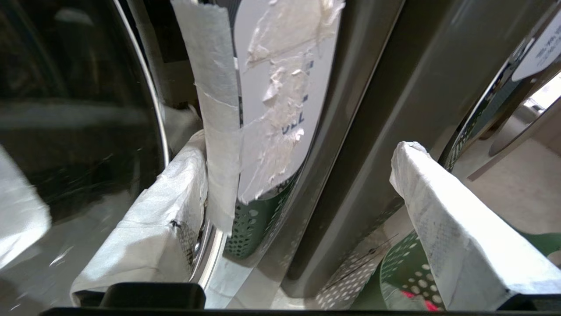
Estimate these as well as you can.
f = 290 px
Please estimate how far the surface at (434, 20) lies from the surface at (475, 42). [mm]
54mm.
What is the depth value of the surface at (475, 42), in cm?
21.4cm.
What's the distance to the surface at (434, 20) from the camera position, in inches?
7.3in.
